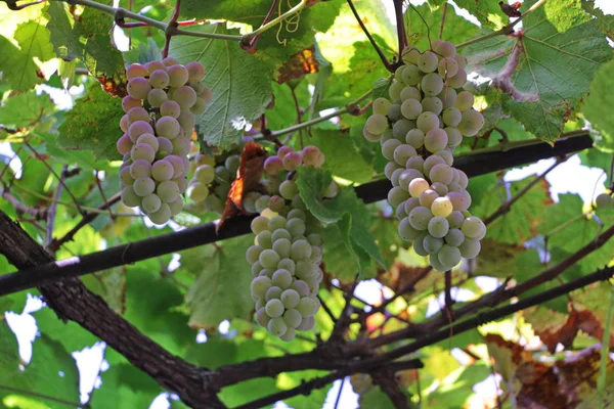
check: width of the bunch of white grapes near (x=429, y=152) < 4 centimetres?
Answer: nope
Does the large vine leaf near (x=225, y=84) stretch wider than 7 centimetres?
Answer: yep
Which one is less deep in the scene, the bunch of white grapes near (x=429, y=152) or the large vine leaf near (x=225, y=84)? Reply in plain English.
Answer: the bunch of white grapes
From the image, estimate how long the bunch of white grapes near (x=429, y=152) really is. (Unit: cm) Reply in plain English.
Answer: It's 17.0 centimetres long.
